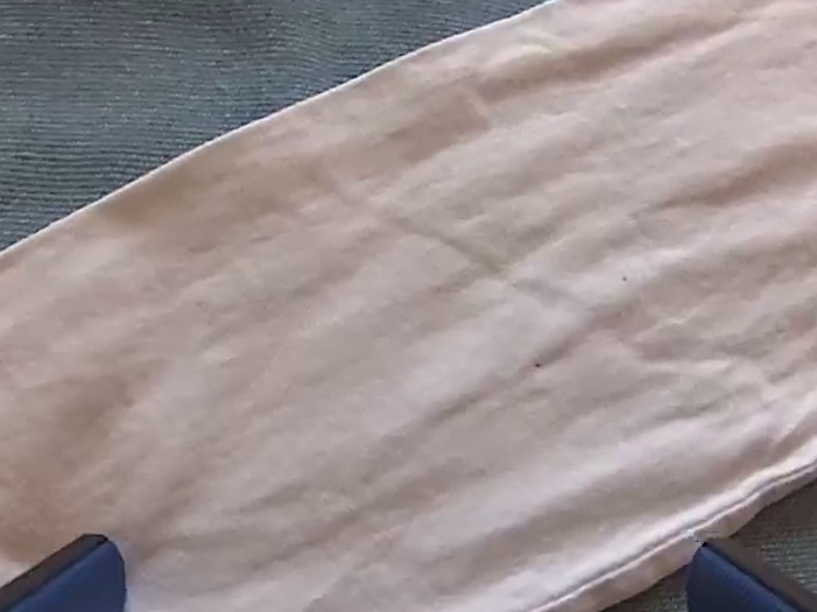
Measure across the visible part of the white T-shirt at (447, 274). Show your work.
Physical span ≈ 11.8 cm
Endpoints: (355, 82), (606, 604)
Span in the image = √((606 - 355)² + (604 - 82)²) = 579 px
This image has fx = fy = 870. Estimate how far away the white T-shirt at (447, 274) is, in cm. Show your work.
Depth = focal length × physical span / span in the image = 870 × 11.8 / 579 = 17.7 cm
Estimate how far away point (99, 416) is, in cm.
15.1
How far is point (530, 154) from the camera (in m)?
0.182
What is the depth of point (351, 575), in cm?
15.5
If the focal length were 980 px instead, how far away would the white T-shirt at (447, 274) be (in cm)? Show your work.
Depth = focal length × physical span / span in the image = 980 × 11.8 / 579 = 20.0 cm
